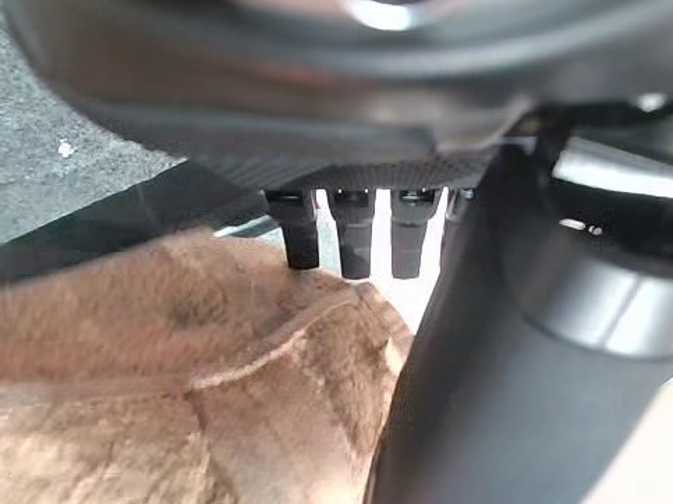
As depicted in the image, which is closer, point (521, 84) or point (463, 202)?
point (521, 84)

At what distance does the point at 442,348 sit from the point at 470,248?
16 millimetres

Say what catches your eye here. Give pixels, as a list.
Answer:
- cloth (105, 415)

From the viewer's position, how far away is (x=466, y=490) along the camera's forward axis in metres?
0.062

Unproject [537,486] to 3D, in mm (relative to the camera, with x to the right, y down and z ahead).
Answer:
(30, 36, 58)

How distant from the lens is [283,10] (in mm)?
49

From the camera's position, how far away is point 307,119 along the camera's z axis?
0.196ft

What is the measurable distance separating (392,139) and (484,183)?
0.049 ft

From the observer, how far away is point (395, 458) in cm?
7.4

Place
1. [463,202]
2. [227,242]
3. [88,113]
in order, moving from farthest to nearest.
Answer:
1. [227,242]
2. [463,202]
3. [88,113]

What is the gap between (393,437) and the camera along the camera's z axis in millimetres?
76

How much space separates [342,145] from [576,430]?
0.172 feet

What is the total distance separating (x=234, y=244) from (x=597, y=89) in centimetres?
13.8

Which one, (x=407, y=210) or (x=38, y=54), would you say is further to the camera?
(x=407, y=210)

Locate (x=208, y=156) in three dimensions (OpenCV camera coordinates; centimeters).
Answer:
(-1.9, -1.4, 7.0)

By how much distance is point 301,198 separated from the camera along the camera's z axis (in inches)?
5.19

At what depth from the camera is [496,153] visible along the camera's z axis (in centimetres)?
6.3

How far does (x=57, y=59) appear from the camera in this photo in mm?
57
